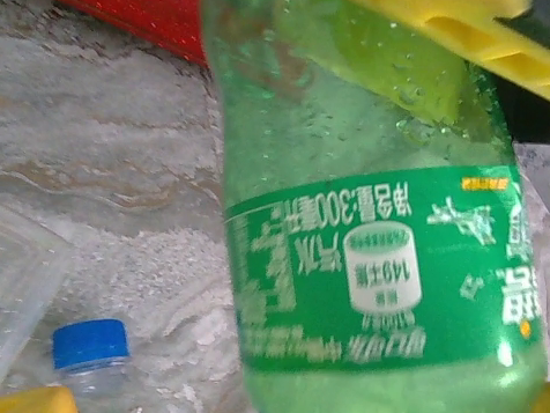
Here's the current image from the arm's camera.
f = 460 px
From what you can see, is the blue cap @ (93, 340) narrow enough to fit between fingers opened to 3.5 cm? Yes
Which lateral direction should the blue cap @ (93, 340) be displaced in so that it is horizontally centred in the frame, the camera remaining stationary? Right
